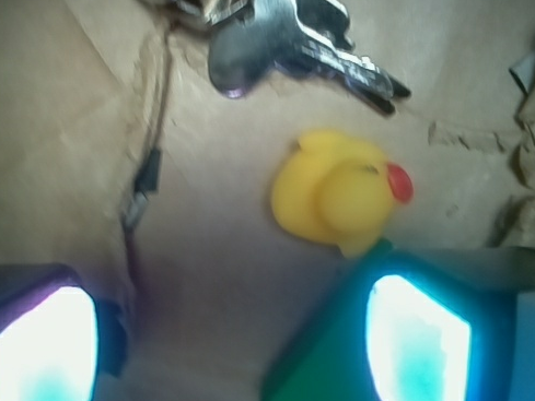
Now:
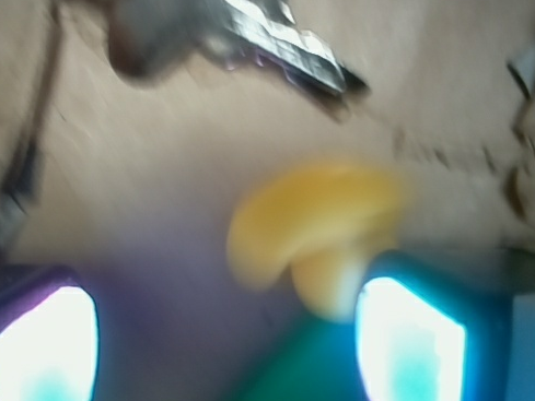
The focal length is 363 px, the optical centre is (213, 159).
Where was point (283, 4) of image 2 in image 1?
[345, 32]
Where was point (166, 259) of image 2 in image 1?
[258, 227]
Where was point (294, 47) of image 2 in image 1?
[355, 65]
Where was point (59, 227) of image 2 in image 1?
[173, 207]
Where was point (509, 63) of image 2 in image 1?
[510, 69]
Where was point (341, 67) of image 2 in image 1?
[390, 78]
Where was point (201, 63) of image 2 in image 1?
[280, 77]
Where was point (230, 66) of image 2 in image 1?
[302, 78]
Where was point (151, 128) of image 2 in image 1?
[243, 128]
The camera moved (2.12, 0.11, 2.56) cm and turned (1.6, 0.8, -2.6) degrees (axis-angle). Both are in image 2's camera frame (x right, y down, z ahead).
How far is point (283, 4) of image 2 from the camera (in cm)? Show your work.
Match in image 1: (345, 32)
Lens distortion: small
Corrected for the turn = (345, 32) rotated by (-1.6, -0.8, 2.6) degrees = (343, 50)
Disparity in x = 343 - 283 = 60 px
Pixels from centre = 343 - 213 = 130 px
Depth = (focal length × move right - pixels from centre × move ahead) / disparity = (363 × 2.12 - 130 × 2.56) / 60 = (769.56 - 332.8) / 60 = 436.76 / 60 = 7.3 cm
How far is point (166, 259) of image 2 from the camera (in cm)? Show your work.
Match in image 1: (258, 227)
Lens distortion: small
Corrected for the turn = (258, 227) rotated by (-1.6, -0.8, 2.6) degrees = (250, 239)
Disparity in x = 250 - 166 = 84 px
Pixels from centre = 250 - 213 = 37 px
Depth = (focal length × move right - pixels from centre × move ahead) / disparity = (363 × 2.12 - 37 × 2.56) / 84 = (769.56 - 94.72) / 84 = 674.84 / 84 = 8.0 cm
